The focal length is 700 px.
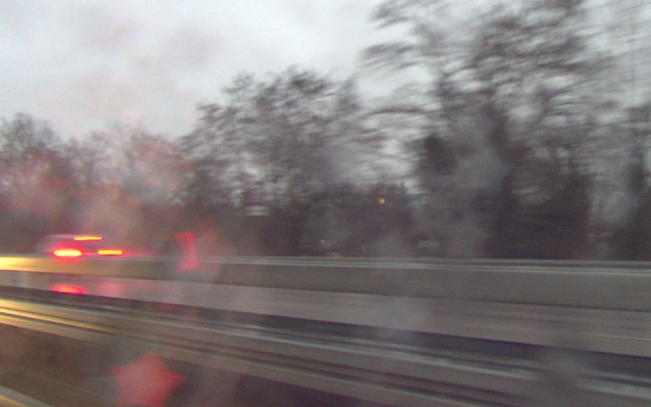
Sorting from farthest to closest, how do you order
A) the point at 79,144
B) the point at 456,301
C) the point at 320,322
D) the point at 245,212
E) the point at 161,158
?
the point at 79,144 → the point at 161,158 → the point at 245,212 → the point at 320,322 → the point at 456,301

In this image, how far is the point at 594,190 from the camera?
24.0 metres

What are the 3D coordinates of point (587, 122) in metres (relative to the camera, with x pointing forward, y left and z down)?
(23.66, -9.16, -2.79)

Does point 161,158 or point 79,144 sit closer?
point 161,158

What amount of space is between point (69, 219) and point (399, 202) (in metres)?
35.1

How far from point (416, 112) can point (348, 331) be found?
19033mm

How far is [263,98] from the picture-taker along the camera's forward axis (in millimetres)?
38104

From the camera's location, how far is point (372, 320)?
11.9m

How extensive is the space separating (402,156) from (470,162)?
2927 mm

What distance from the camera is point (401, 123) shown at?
89.3 feet

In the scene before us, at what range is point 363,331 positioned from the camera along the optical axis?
10.4m

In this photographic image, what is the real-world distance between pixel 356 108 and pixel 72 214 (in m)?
32.2

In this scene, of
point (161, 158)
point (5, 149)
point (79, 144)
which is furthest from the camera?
point (5, 149)

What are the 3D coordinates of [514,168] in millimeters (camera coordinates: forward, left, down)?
(28602, -7890, -1443)

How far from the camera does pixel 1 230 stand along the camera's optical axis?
6881 cm

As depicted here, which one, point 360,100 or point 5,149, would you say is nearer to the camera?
point 360,100

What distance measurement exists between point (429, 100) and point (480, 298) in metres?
25.9

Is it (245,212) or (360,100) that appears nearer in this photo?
(360,100)

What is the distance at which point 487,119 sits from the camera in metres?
30.3

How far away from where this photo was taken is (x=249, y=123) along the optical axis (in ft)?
122

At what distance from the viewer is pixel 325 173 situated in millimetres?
31980

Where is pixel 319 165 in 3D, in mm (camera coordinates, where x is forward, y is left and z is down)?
(30429, 159, -1573)

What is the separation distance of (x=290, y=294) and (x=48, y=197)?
57.1 metres
